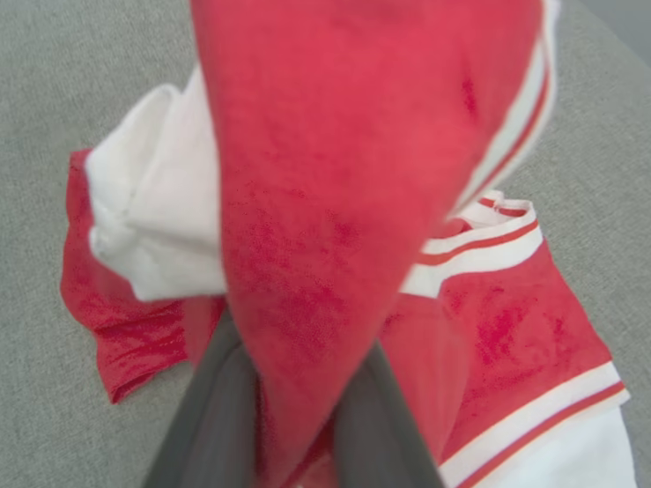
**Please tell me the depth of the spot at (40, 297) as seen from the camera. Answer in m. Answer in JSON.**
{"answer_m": 0.20}

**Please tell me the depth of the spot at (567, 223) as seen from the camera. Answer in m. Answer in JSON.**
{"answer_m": 0.24}

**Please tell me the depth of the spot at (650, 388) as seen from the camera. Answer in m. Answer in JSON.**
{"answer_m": 0.21}

